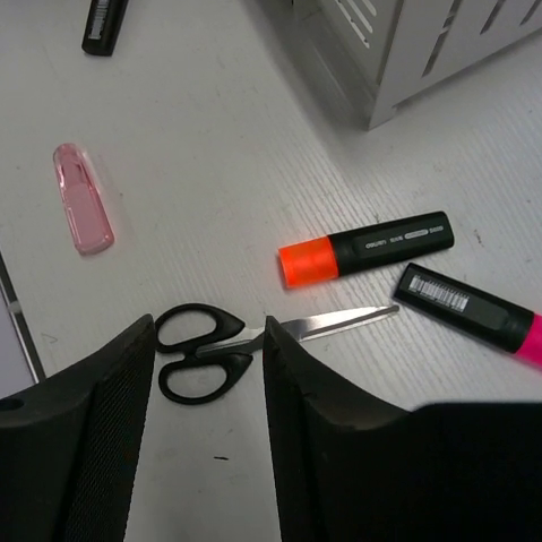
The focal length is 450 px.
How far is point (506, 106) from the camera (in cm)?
28.3
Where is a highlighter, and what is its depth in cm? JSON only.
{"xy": [518, 332], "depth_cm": 24.5}
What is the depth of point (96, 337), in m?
0.304
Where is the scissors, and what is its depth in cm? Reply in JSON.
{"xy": [228, 349], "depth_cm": 28.2}
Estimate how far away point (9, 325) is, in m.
0.315
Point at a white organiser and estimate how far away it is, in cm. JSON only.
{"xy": [405, 44], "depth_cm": 21.9}
